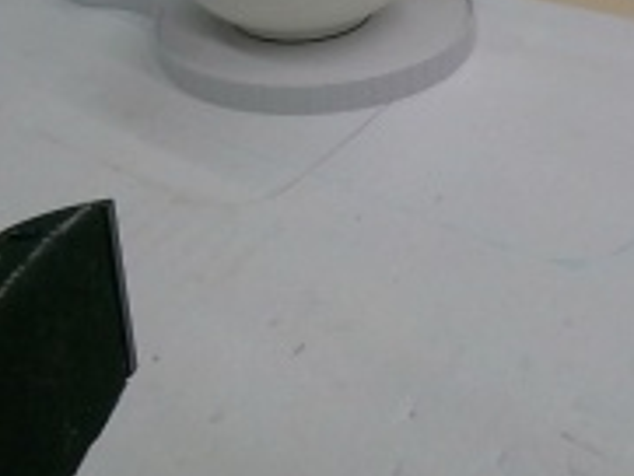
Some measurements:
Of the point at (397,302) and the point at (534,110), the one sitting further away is the point at (534,110).
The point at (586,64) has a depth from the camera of 36.7 cm.
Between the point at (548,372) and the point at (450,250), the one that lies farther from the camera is the point at (450,250).
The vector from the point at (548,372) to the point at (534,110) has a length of 15.2 cm.
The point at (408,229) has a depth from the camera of 28.5 cm.
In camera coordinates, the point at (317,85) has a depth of 34.2 cm.
